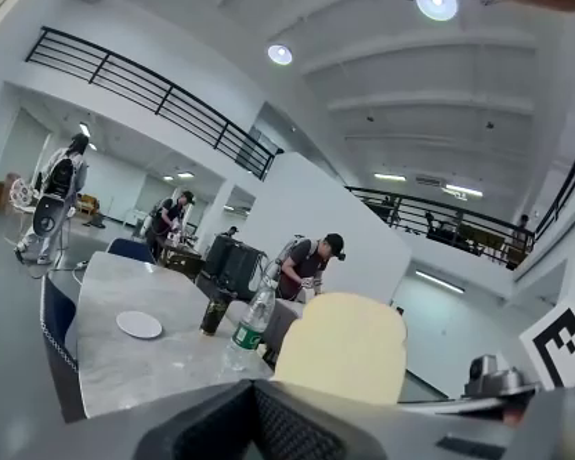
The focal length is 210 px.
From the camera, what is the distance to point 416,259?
171.49 inches

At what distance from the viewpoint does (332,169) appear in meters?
7.515

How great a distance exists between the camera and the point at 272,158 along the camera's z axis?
18.357ft

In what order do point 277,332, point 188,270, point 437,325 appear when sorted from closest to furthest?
point 277,332 → point 188,270 → point 437,325

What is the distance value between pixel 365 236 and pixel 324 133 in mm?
4686

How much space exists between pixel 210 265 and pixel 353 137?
247.47 inches

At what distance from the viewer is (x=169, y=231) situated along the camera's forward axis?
309.9cm

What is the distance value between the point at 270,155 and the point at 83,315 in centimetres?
561.5

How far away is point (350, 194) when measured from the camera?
3.729 metres

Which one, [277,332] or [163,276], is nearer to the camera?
[163,276]

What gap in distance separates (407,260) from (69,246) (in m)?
5.184

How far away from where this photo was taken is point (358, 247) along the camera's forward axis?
3267mm

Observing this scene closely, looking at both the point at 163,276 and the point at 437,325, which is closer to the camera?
the point at 163,276

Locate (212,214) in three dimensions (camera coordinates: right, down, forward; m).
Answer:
(-1.720, -0.394, 4.680)

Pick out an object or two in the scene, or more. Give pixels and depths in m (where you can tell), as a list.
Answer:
- bread [343, 348]
- white plate [140, 325]: 0.511 m

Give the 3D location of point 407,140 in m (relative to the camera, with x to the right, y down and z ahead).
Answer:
(3.559, -2.747, 5.998)

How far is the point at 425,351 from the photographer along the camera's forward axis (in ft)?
14.358

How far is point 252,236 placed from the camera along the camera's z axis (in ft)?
15.502
